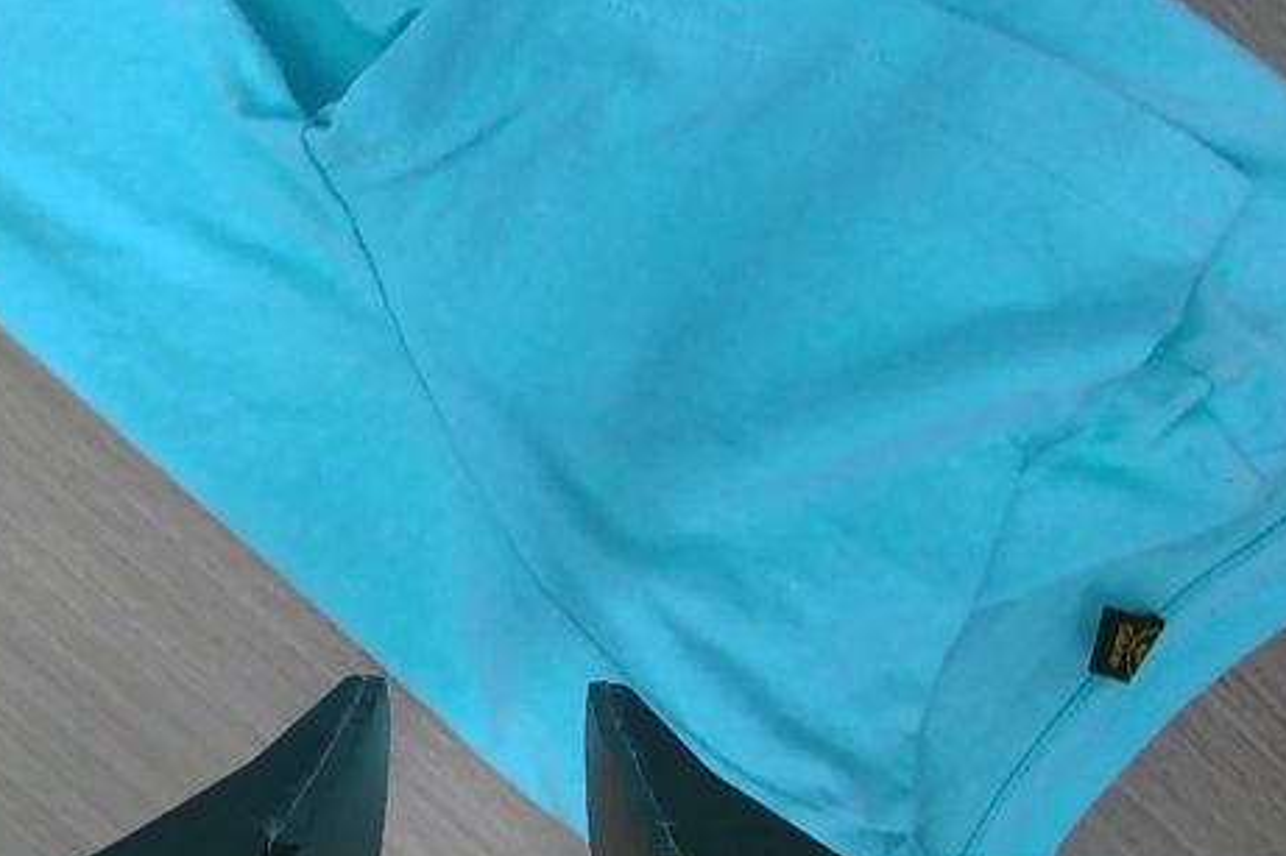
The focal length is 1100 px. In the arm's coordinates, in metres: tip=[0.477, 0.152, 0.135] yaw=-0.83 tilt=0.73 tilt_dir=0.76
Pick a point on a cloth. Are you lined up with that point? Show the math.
Cloth: pixel (754, 316)
Spot straight below the gripper: (494, 581)
Error right in the image ≈ 0.059 m
Error up in the image ≈ 0.063 m
Image right, in the arm's axes = (cos(yaw), sin(yaw)) = (cos(-0.83), sin(-0.83)) = (0.675, -0.738)
Image up, in the arm's axes = (-sin(yaw), cos(yaw)) = (0.738, 0.675)
Move = error right × image right + error up × image up = 0.059 × (0.675, -0.738) + 0.063 × (0.738, 0.675) = (0.086, -0.001) m
New position = tip + move = (0.477, 0.152) + (0.086, -0.001) = (0.563, 0.151) m
Distance to move = √(0.086² + (-0.001)²) = 0.086 m
Lined up (within 0.02 m)? 0.086 ≥ 0.02, so no
